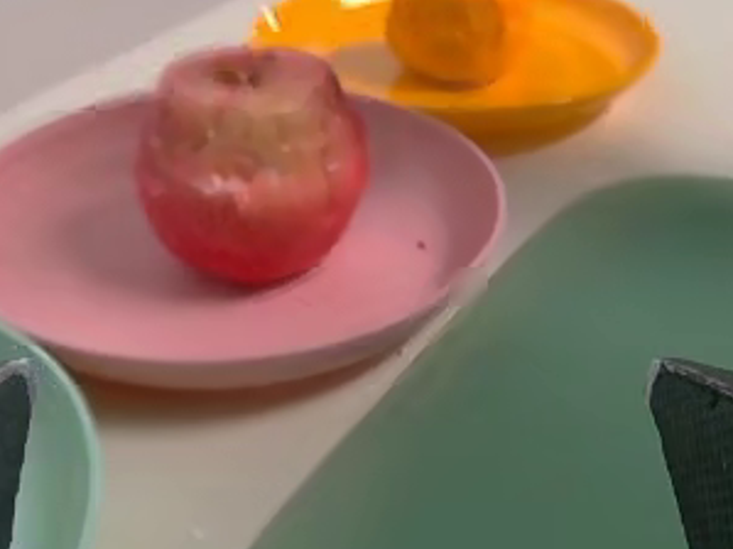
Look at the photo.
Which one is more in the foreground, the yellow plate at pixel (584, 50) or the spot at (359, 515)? spot at (359, 515)
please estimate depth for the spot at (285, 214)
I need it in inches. 11.6
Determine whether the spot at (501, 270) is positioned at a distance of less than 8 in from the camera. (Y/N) N.
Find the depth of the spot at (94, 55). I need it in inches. 20.0
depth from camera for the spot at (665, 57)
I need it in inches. 19.8
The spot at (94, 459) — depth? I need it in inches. 8.7
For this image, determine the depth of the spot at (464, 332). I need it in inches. 12.0
